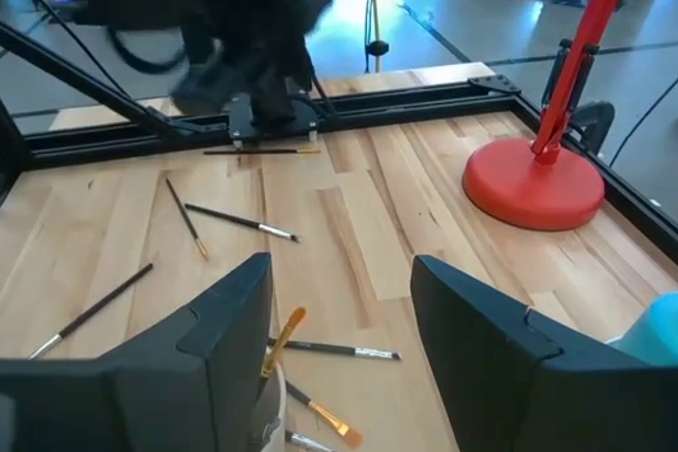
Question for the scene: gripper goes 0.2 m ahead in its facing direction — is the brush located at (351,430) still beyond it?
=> No
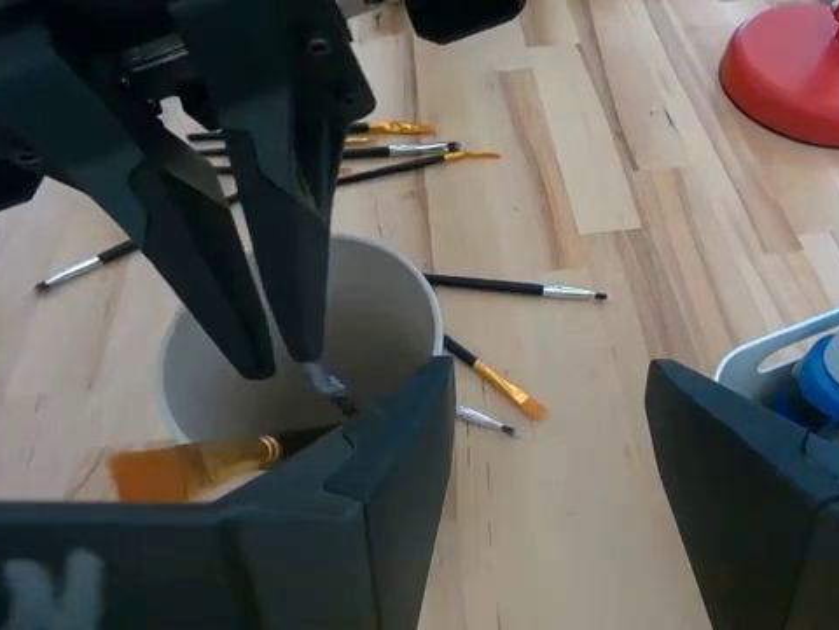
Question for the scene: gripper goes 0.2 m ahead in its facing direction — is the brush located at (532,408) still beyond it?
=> No
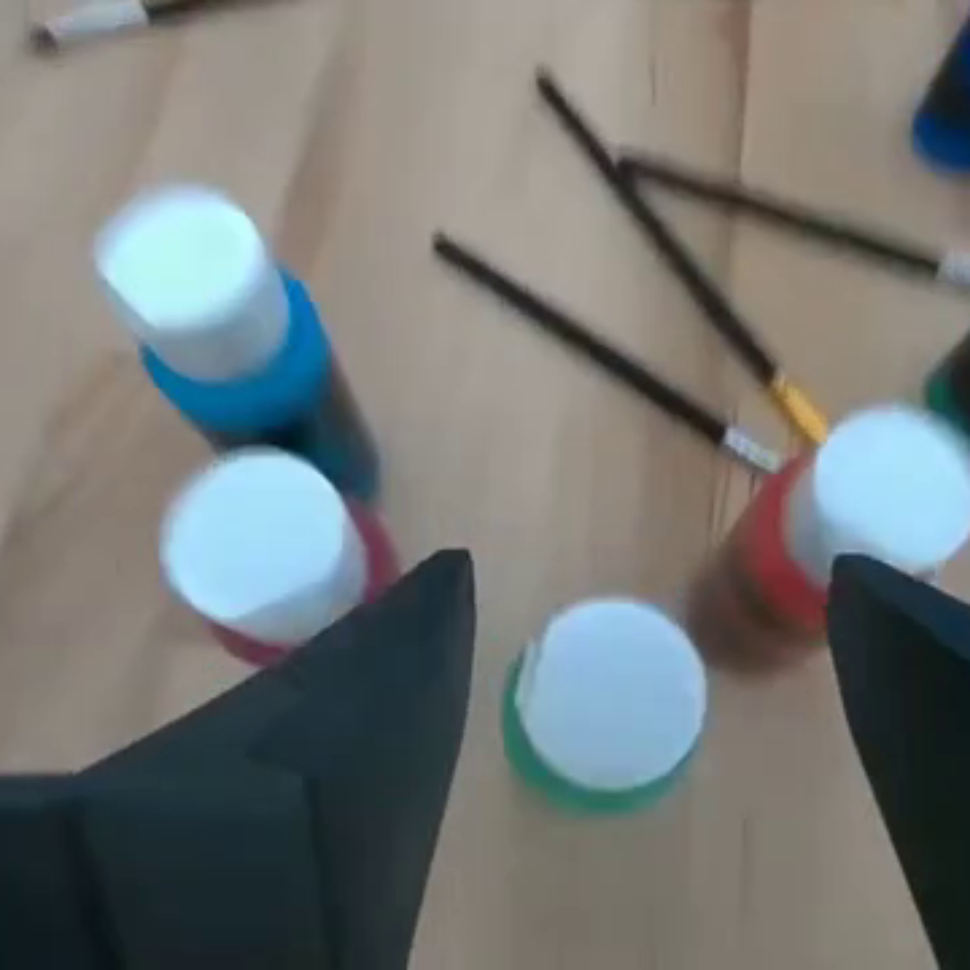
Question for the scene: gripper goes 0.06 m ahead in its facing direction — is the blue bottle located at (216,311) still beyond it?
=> No
